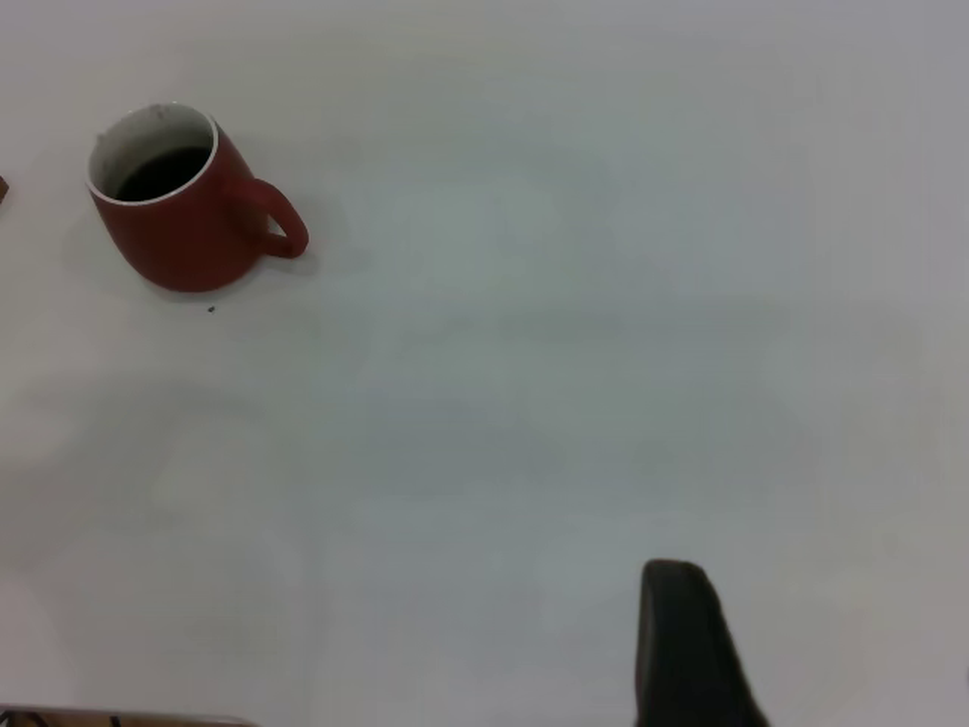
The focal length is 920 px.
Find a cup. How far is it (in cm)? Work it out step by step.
Location: (193, 235)
Opposite edges: (128, 261), (241, 156)
Apparent size = √((241 - 128)² + (261 - 156)²) = 154 px
Physical size ≈ 9.6 cm
Distance = focal length · physical size / apparent size = 920 · 9.6 / 154 = 57.4 cm
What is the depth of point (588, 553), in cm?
48.6
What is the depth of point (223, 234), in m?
0.56
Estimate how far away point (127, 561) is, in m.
0.50
